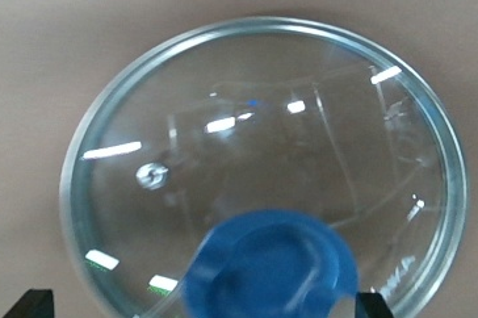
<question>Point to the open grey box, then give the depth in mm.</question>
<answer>No open grey box in this image.</answer>
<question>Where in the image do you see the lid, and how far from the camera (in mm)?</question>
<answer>x=261, y=145, 218 mm</answer>
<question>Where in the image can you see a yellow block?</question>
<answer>No yellow block in this image.</answer>
